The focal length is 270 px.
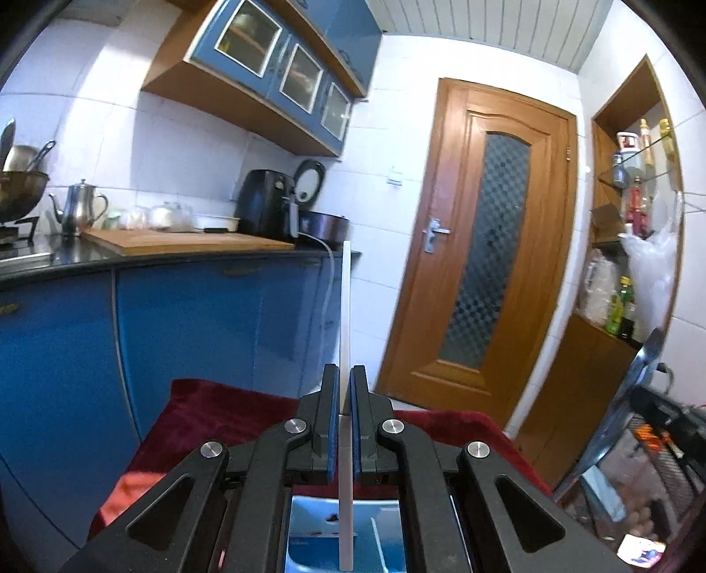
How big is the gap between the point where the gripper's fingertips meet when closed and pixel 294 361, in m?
1.074

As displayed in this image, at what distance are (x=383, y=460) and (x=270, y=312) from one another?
2.829 ft

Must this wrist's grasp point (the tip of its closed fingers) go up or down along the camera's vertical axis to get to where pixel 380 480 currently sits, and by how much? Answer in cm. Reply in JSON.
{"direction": "down", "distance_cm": 1.7}

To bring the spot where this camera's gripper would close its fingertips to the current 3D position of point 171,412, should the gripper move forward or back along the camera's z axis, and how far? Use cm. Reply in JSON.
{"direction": "forward", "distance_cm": 18.0}

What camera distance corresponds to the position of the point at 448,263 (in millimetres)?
1310

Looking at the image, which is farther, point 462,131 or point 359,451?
point 462,131

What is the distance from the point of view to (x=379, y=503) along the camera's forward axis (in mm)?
158

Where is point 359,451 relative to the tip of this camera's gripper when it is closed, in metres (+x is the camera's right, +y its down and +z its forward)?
(0.004, 0.010, -0.058)

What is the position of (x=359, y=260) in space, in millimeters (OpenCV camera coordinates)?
(68, -227, 1500)

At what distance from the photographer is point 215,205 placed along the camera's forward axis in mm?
1088

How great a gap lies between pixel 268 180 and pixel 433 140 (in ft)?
2.925

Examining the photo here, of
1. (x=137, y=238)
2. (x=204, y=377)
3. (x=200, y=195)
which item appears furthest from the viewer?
(x=200, y=195)

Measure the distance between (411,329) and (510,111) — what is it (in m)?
1.382

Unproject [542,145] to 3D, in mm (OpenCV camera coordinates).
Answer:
(1055, -843, 1005)

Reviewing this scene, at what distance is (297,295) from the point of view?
40.46 inches

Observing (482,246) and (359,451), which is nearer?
(359,451)

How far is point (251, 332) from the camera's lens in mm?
814

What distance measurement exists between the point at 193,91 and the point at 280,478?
108.6 cm

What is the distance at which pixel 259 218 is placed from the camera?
991 millimetres

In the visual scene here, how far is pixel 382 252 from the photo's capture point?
1.448m

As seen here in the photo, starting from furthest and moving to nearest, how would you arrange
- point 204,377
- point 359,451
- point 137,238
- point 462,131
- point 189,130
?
point 462,131
point 189,130
point 204,377
point 137,238
point 359,451

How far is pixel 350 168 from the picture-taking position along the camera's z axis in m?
1.425

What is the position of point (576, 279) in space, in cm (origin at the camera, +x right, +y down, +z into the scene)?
(117.1, -11.3, 102.4)

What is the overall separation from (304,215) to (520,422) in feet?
5.475

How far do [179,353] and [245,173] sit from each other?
0.994 m

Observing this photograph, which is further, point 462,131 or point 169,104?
point 462,131

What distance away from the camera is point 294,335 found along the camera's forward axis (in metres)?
1.089
